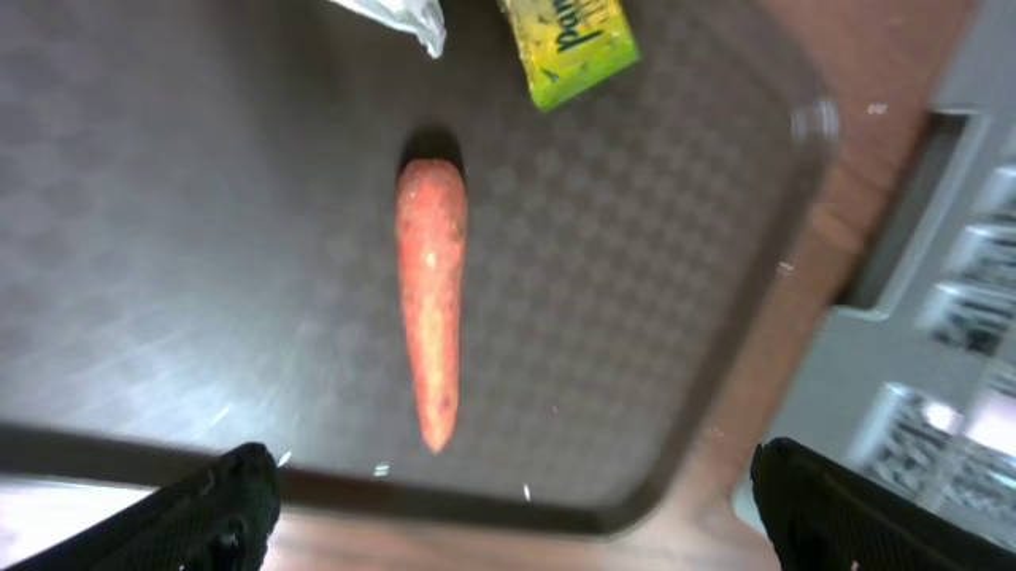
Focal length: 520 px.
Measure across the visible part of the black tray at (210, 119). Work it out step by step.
Physical span ≈ 22.0 cm
Edge pixels: (417, 45), (417, 514)
Apparent span = 514 - 45 = 469 px
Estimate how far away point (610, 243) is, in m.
0.271
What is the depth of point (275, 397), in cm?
21.7
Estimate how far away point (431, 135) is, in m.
0.216
